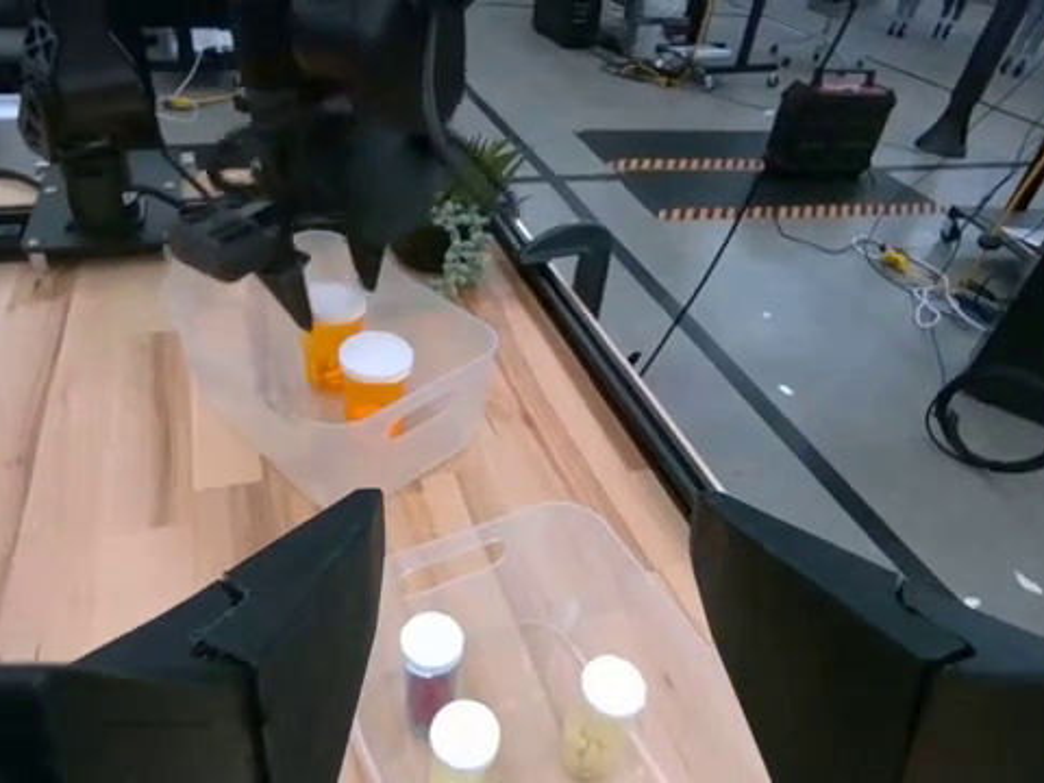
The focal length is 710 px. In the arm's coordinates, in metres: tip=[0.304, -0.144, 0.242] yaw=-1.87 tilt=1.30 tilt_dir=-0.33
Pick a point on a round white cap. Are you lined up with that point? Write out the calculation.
Round white cap: pixel (464, 736)
Where the gripper would land if lowered vertically: below the image
Offset right in the image ~ 0.001 m
Offset up in the image ~ 0.063 m
Image right, in the arm's axes = (cos(yaw), sin(yaw)) = (cos(-1.87), sin(-1.87)) = (-0.295, -0.956)
Image up, in the arm's axes = (-sin(yaw), cos(yaw)) = (0.956, -0.295)
Move = offset right * image right + offset up * image up = 0.001 * (-0.295, -0.956) + 0.063 * (0.956, -0.295) = (0.060, -0.020) m
Target = tip + move = (0.304, -0.144) + (0.060, -0.020) = (0.364, -0.164) m
Distance to move = sqrt(0.060**2 + (-0.020)**2) = 0.063 m
Lined up (within 0.02 m)? 0.063 >= 0.02, so no
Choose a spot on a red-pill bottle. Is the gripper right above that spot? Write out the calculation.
Red-pill bottle: pixel (429, 638)
Where the gripper would land if lowered vertically: below the image
Offset right in the image ~ -0.014 m
Offset up in the image ~ 0.103 m
Image right, in the arm's axes = (cos(yaw), sin(yaw)) = (cos(-1.87), sin(-1.87)) = (-0.295, -0.956)
Image up, in the arm's axes = (-sin(yaw), cos(yaw)) = (0.956, -0.295)
Move = offset right * image right + offset up * image up = -0.014 * (-0.295, -0.956) + 0.103 * (0.956, -0.295) = (0.103, -0.017) m
Target = tip + move = (0.304, -0.144) + (0.103, -0.017) = (0.407, -0.161) m
Distance to move = sqrt(0.103**2 + (-0.017)**2) = 0.104 m
Lined up (within 0.02 m)? 0.104 >= 0.02, so no
